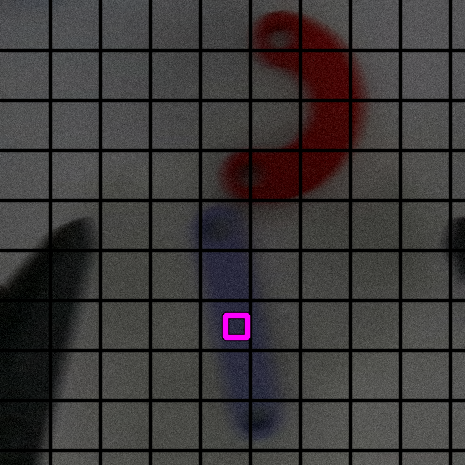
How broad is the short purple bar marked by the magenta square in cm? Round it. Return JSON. {"estimate_cm": 2}
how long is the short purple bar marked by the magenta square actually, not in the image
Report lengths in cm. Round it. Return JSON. {"estimate_cm": 9}
